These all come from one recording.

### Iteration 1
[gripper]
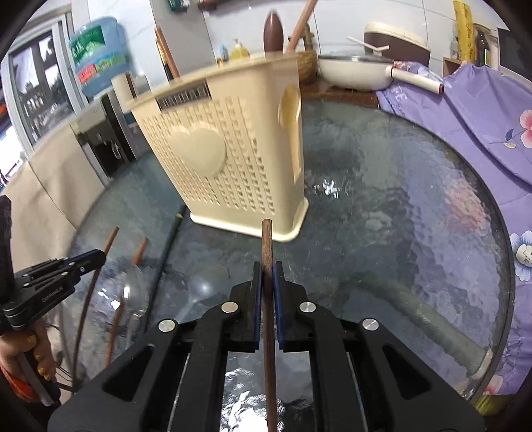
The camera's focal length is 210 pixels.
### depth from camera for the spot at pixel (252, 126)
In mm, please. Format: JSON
{"result_mm": 114}

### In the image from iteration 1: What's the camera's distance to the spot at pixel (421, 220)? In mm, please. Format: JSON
{"result_mm": 176}

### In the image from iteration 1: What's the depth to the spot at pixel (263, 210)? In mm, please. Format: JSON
{"result_mm": 176}


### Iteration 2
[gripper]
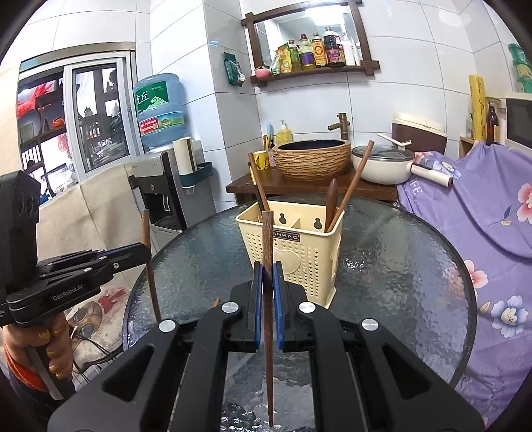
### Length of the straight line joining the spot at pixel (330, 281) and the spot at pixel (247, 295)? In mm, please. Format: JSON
{"result_mm": 221}

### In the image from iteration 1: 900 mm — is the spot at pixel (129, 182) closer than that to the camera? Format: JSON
{"result": true}

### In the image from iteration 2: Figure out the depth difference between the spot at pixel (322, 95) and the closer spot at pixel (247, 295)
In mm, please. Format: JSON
{"result_mm": 917}


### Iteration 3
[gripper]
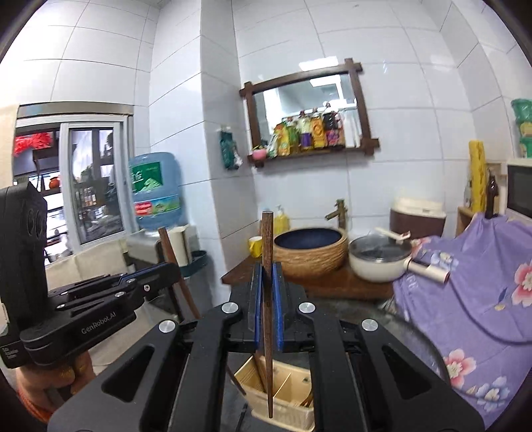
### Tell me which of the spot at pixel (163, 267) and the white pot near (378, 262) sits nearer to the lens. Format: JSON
{"result": "spot at pixel (163, 267)"}

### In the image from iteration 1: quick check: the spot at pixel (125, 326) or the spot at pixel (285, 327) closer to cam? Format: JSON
{"result": "spot at pixel (285, 327)"}

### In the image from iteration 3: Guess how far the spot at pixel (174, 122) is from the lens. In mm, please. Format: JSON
{"result_mm": 984}

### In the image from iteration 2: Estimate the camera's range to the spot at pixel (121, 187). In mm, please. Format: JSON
{"result_mm": 932}

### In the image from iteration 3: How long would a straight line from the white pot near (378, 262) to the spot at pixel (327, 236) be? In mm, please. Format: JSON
{"result_mm": 403}

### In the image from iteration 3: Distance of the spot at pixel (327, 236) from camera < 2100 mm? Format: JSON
{"result": true}

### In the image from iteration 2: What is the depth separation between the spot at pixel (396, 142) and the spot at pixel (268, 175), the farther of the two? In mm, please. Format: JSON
{"result_mm": 376}

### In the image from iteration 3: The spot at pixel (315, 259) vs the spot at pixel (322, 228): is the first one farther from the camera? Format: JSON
{"result": false}

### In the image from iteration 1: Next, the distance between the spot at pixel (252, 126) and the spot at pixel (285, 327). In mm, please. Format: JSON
{"result_mm": 106}

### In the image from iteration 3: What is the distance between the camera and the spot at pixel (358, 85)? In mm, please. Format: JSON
{"result_mm": 870}

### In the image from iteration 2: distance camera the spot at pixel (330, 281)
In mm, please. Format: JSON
{"result_mm": 275}

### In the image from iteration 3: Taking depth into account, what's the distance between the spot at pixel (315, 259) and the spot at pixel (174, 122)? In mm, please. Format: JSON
{"result_mm": 1011}

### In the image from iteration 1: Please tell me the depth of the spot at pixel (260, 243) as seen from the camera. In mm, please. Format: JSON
{"result_mm": 199}

